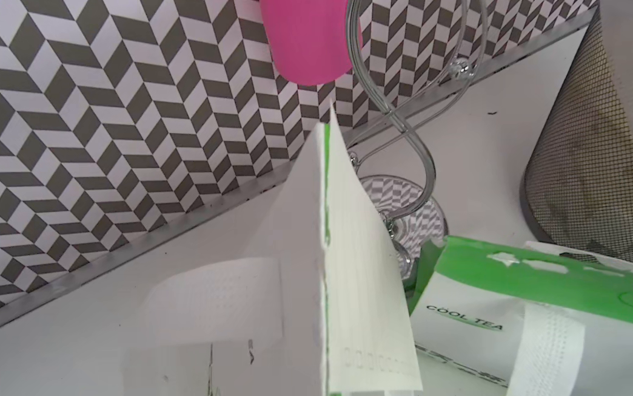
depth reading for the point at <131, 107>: 0.40 m
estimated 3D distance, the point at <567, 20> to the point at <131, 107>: 0.66 m
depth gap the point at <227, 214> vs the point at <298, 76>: 0.13 m
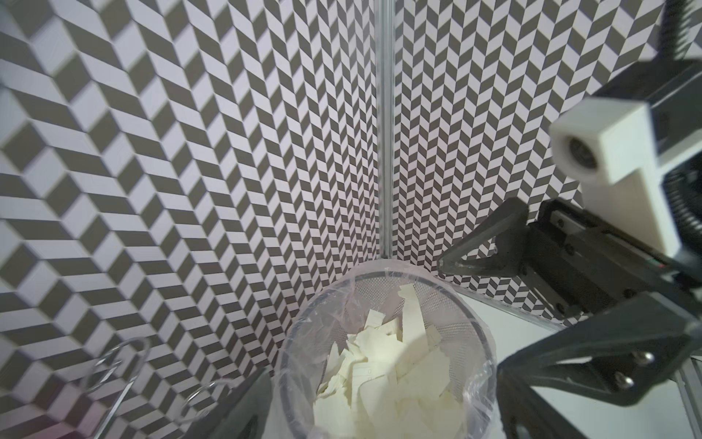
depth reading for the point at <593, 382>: 0.13 m
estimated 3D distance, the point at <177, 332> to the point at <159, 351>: 0.03 m
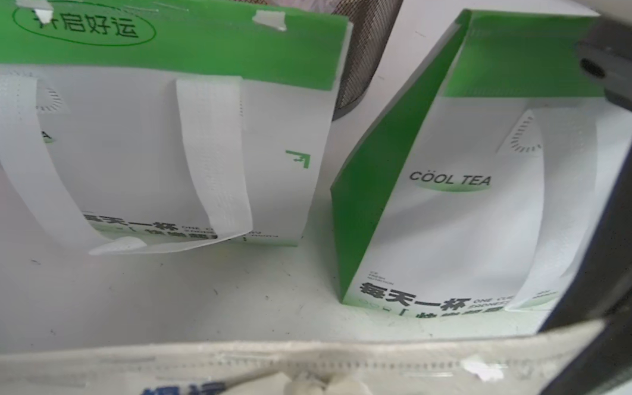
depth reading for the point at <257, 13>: 0.14 m
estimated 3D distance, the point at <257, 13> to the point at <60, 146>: 0.13 m
